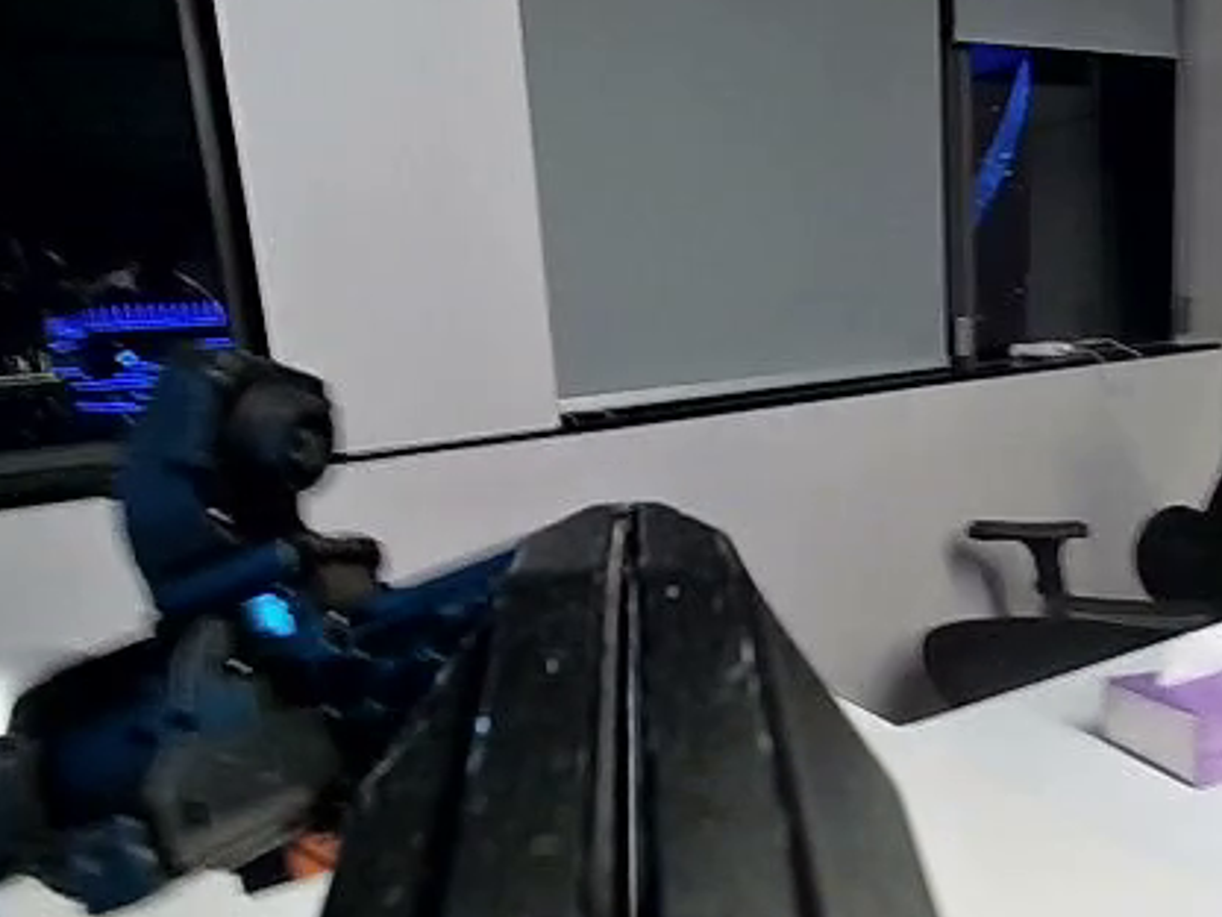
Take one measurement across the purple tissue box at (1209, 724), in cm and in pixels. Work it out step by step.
Real size ≈ 7.7 cm
Opposite edges: (1205, 677), (1214, 783)
Size in the image = √((1214 − 1205)² + (783 − 677)²) = 106 px
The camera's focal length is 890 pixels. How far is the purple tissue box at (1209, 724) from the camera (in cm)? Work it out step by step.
Depth = focal length × real size ÷ size in the image = 890 × 7.7 ÷ 106 = 64.7 cm
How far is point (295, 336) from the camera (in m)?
1.336
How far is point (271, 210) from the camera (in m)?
1.308
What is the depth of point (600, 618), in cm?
7.2
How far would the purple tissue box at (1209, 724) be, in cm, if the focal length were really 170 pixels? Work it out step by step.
Depth = focal length × real size ÷ size in the image = 170 × 7.7 ÷ 106 = 12.3 cm
